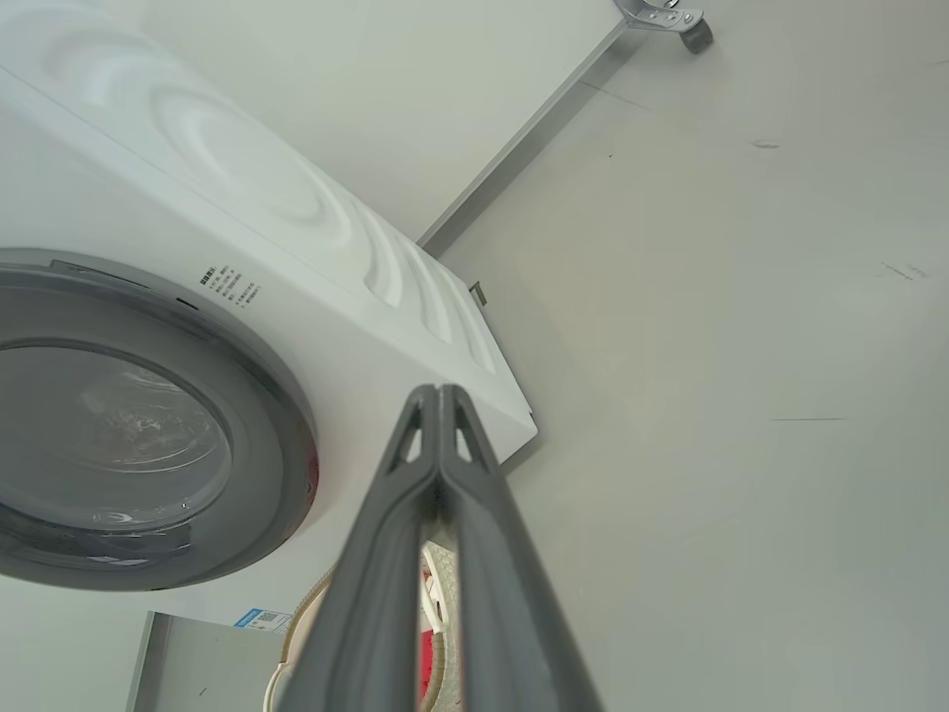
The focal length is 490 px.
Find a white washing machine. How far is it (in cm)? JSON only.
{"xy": [124, 329], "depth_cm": 44.2}
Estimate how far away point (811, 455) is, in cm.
44.9
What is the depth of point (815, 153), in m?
0.58
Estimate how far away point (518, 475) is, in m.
0.72
